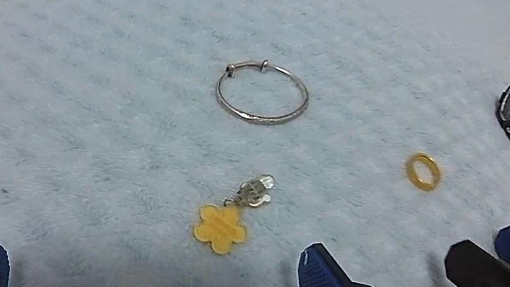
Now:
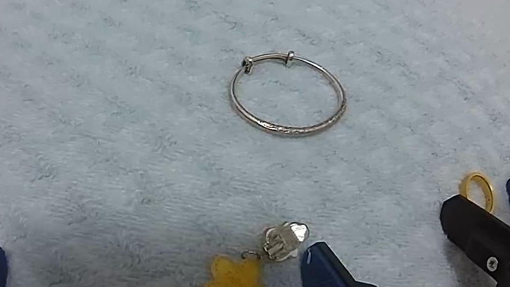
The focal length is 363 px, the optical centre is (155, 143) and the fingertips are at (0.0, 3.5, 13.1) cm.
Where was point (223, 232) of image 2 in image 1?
[211, 187]
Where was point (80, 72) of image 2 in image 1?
[99, 72]
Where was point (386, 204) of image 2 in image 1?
[341, 174]
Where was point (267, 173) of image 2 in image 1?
[245, 148]
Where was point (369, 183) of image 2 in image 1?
[326, 159]
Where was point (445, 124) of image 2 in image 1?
[394, 118]
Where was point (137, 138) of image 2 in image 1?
[147, 123]
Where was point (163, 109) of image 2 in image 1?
[166, 101]
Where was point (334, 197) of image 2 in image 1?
[298, 167]
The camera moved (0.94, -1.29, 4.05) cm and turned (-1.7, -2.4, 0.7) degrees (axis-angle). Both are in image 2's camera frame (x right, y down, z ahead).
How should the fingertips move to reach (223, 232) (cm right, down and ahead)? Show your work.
Same point in image 1: (211, 187)
Lens distortion: small
With the camera's turn undone = (211, 187) rotated by (1.7, 2.4, -0.7) degrees = (227, 176)
Disparity in y = 176 - 232 = -56 px
Pixels from centre = 176 - 143 = 33 px
Depth = (focal length * move down - pixels from centre * move ahead) / disparity = (363 * (-1.29) - 33 * 4.05) / (-56) = (-468.27 - 133.65) / (-56) = -601.92 / (-56) = 10.7 cm
Right of the camera = (x - centre x) * depth / focal length = (223 - 155) * 10.7 / 363 = 2.0 cm
Down from the camera = (y - centre y) * depth / focal length = (232 - 143) * 10.7 / 363 = 2.6 cm
From the fingertips = (right, down, depth) - fingertips = (2.0, 2.6, 10.7) - (0.0, 3.5, 13.1) = (2.0, -0.9, -2.4) cm
Is that point where the fingertips would close? maybe
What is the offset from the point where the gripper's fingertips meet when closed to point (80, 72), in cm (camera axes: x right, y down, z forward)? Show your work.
Same point in image 1: (99, 72)
Lens distortion: small
With the camera's turn undone = (99, 72) rotated by (1.7, 2.4, -0.7) degrees = (113, 62)
Disparity in x = 113 - 80 = 33 px
Pixels from centre = 113 - 155 = -42 px
Depth = (focal length * move right - pixels from centre * move ahead) / disparity = (363 * 0.94 - (-42) * 4.05) / 33 = (341.22 - (-170.1)) / 33 = 511.32 / 33 = 15.5 cm
Right of the camera = (x - centre x) * depth / focal length = (80 - 155) * 15.5 / 363 = -3.2 cm
Down from the camera = (y - centre y) * depth / focal length = (72 - 143) * 15.5 / 363 = -3.0 cm
From the fingertips = (right, down, depth) - fingertips = (-3.2, -3.0, 15.5) - (0.0, 3.5, 13.1) = (-3.2, -6.5, 2.4) cm
Is that point where the fingertips would close? no
